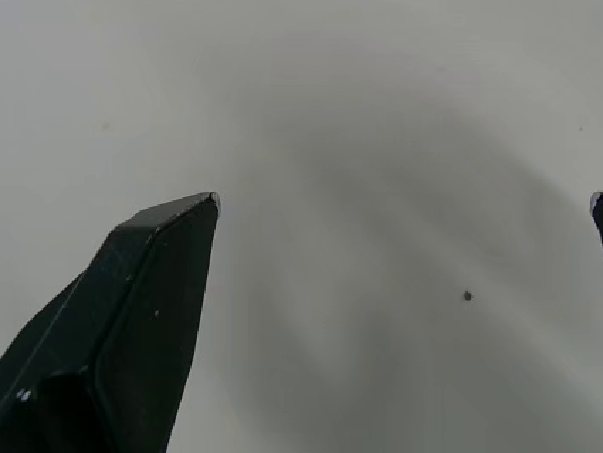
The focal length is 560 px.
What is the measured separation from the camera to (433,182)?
0.150 meters

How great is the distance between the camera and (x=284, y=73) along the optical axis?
0.176 meters

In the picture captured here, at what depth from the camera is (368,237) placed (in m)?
0.152

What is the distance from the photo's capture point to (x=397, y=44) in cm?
16.6

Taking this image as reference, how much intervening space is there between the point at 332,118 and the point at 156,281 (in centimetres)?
10.2

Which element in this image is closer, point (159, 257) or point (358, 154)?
point (159, 257)

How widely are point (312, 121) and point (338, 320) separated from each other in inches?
2.35

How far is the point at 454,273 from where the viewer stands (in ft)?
0.463

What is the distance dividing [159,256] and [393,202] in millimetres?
88

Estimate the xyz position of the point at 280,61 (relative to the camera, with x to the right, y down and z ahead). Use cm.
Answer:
(-0.7, -5.3, 17.8)

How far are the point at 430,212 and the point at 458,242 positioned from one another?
0.037ft

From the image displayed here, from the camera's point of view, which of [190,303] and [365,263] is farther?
[365,263]

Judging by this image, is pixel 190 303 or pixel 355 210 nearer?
pixel 190 303

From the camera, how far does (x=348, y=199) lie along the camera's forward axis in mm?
157

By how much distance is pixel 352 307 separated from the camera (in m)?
0.148

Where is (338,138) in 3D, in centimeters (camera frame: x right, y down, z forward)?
(1.1, -2.6, 16.3)

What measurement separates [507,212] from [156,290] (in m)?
0.097

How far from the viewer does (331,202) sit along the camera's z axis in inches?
6.23

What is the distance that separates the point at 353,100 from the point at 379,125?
1.2 centimetres

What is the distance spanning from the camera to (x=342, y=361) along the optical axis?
0.474 feet

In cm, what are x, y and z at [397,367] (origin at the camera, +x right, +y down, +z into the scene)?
(2.4, 3.5, 14.0)
